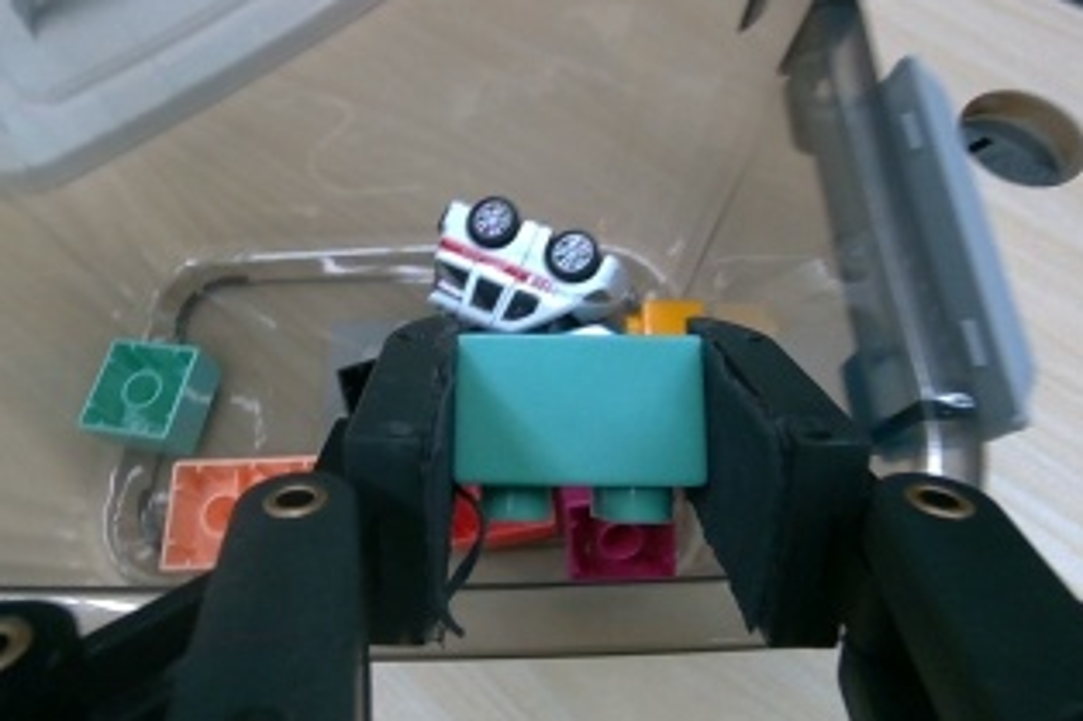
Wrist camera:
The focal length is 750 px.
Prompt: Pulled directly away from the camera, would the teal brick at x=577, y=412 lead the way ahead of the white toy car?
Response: No.

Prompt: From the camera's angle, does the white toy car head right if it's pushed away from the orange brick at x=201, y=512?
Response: Yes.

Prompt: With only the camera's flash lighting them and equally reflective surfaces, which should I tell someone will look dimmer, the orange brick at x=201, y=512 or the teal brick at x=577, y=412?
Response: The orange brick.

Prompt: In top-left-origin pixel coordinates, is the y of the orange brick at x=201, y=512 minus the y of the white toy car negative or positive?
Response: Positive.

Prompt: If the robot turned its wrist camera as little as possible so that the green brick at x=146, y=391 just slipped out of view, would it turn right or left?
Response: Right.

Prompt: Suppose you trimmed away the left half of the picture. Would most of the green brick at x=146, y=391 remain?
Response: No.

